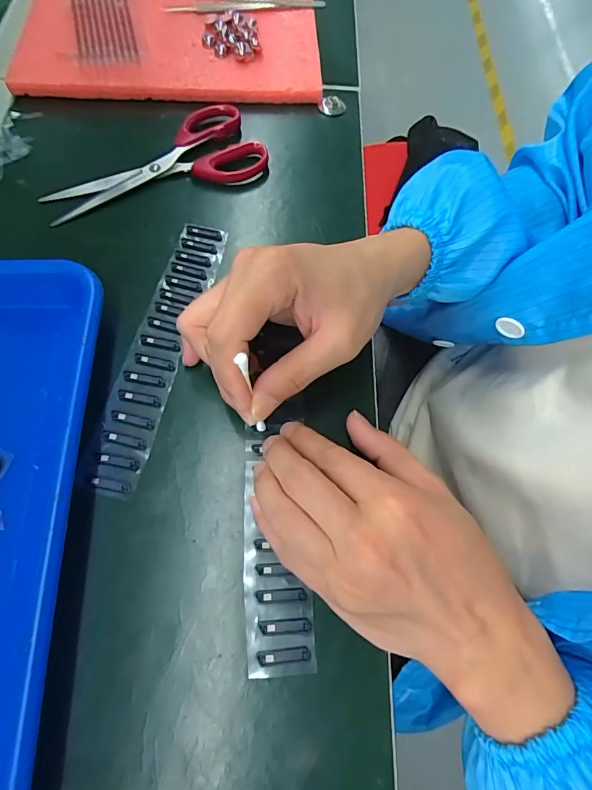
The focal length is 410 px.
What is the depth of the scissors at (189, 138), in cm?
32.5
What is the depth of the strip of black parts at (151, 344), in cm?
27.2
